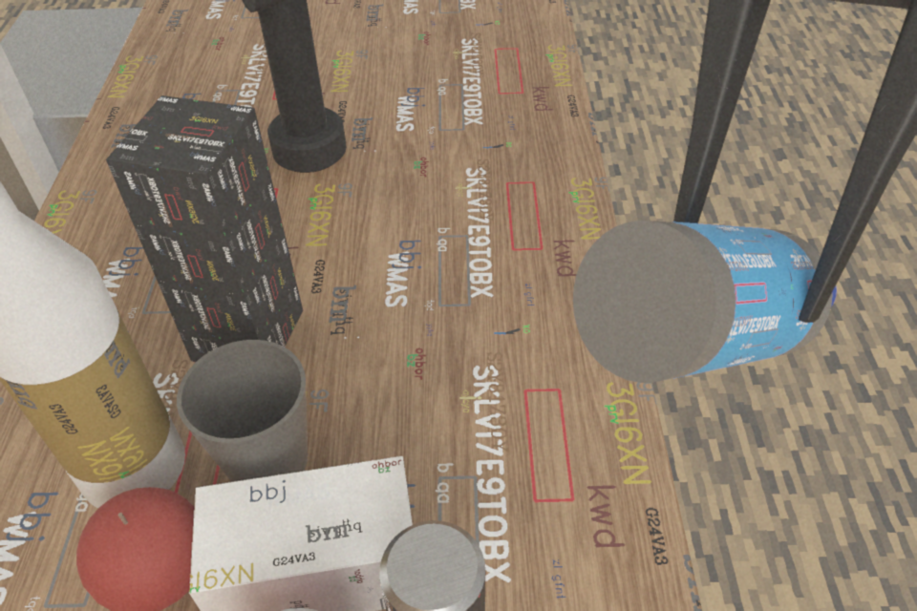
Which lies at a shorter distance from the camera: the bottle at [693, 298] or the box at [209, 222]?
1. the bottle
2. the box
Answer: 1
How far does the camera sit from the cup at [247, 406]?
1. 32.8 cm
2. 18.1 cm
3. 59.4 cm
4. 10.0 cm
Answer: 3
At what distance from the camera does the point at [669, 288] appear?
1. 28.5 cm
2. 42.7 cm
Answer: 1
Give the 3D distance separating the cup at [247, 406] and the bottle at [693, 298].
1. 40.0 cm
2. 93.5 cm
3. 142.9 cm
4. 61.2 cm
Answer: 1
